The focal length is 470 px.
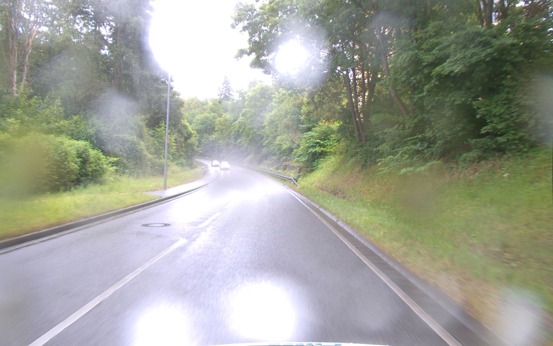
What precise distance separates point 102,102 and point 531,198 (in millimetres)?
51402

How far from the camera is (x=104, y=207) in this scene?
14539 mm

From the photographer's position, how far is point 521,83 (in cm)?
1484

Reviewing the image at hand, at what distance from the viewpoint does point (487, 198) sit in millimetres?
12764

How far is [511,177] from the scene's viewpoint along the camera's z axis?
13290mm

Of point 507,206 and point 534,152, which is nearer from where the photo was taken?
point 507,206

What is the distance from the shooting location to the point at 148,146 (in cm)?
5249

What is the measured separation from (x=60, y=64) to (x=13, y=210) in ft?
145

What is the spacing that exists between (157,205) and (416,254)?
522 inches

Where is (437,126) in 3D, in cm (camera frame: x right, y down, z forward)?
(609, -164, 1815)

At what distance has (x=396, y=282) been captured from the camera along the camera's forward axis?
6458 mm

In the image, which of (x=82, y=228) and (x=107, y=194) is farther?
(x=107, y=194)

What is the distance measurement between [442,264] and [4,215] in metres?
10.3

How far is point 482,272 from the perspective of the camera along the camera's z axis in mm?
6305

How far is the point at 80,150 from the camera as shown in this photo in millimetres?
24750

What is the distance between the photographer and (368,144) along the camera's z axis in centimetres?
2942

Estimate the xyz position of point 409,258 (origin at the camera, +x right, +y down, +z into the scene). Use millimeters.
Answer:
(2136, 1393, 7743)

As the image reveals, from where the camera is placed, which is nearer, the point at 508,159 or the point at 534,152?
the point at 534,152

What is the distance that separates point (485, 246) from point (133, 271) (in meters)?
6.78

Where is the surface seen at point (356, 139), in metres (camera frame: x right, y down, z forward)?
(4.80, -1.82, 29.52)

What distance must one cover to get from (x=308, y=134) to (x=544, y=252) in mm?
37766

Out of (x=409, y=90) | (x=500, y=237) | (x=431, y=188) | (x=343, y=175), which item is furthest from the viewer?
(x=343, y=175)

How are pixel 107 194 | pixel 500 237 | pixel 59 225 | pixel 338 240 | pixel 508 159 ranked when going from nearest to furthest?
1. pixel 500 237
2. pixel 338 240
3. pixel 59 225
4. pixel 508 159
5. pixel 107 194
